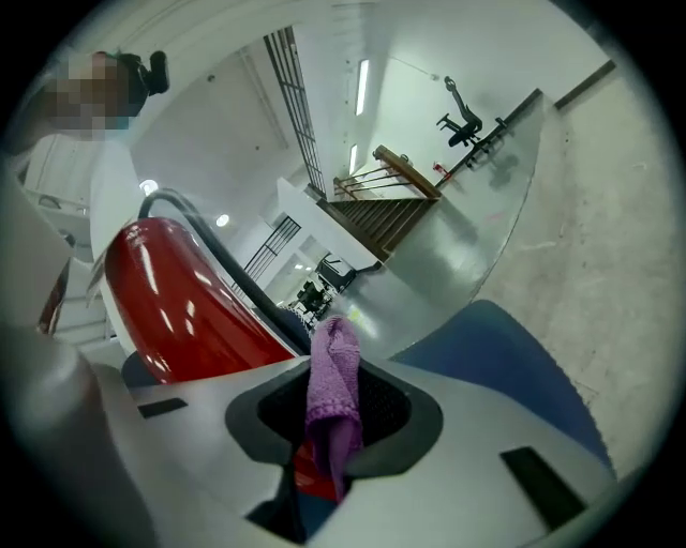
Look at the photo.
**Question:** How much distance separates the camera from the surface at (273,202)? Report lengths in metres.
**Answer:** ~5.616 metres

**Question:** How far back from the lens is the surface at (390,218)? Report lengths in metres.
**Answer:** ~2.538 metres

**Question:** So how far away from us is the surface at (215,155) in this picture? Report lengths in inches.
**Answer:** ~125.6 inches

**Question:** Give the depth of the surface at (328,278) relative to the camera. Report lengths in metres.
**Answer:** ~4.449 metres

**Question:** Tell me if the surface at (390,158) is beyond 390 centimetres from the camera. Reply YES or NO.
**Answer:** NO

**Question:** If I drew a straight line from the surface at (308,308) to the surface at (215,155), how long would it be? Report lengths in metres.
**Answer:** ~5.148 metres

